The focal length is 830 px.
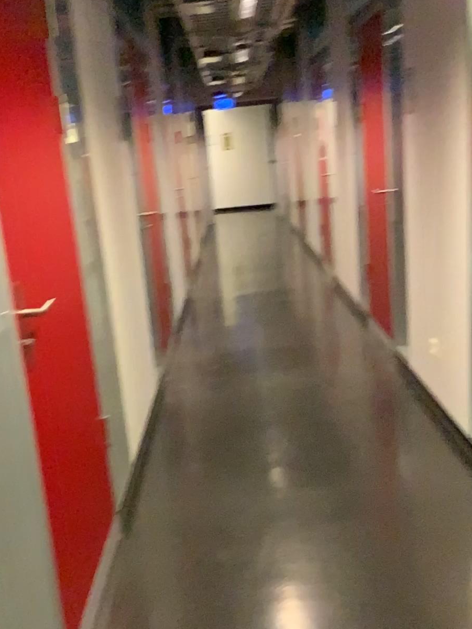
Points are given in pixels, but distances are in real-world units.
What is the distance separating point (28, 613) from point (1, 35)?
1382mm

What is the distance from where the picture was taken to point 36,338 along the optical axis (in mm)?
2144

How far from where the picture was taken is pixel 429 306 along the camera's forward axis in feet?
14.2

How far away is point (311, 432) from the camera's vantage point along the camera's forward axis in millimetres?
4087

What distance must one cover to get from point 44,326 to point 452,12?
2.41 m

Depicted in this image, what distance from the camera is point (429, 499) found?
324cm

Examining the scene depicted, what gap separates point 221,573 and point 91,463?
59 centimetres

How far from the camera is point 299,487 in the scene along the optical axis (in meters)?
3.47

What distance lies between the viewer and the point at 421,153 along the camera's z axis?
432 cm

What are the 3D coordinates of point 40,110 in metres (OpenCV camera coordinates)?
(-0.55, -0.58, 2.41)

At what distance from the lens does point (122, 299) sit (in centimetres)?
392

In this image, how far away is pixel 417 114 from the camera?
435 centimetres

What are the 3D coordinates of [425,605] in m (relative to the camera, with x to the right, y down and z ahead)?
(0.58, 0.89, 2.50)

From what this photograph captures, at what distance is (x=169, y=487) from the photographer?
3576mm

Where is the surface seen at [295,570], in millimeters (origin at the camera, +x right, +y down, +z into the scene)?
(204, 870, 2785)
